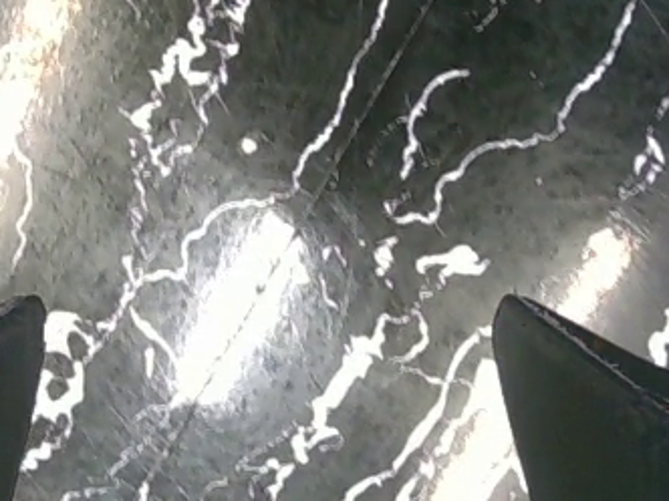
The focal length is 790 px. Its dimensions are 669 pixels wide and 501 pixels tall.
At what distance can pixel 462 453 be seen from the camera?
11.80 inches

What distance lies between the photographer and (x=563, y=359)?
119 mm

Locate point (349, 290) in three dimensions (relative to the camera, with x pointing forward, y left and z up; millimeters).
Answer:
(279, -5, -14)

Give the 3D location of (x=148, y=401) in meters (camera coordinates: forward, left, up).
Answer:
(0.293, 0.070, -0.056)

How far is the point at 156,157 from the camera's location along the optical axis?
0.865 feet

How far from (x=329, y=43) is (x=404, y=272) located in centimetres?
8.2

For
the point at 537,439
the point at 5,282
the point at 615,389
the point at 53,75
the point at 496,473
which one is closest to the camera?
the point at 615,389

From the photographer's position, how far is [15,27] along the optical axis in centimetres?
24.9

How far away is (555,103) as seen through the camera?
25.9cm

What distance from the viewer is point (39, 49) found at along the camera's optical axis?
252 millimetres

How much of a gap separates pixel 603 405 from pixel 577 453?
0.042 ft

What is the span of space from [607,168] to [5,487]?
0.21m

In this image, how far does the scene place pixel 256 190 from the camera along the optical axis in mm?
267

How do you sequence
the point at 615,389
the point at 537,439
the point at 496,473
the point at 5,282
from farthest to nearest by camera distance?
the point at 496,473, the point at 5,282, the point at 537,439, the point at 615,389

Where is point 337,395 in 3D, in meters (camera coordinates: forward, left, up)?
(0.292, -0.001, -0.053)

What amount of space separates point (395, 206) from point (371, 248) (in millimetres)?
17

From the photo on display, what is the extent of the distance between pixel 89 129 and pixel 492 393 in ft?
0.56

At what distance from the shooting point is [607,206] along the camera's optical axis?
27.0 centimetres

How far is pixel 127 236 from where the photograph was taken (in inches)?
10.72

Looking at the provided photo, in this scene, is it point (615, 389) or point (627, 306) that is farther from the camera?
point (627, 306)

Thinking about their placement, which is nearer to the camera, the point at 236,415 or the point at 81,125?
the point at 81,125

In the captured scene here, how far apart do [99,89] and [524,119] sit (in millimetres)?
141
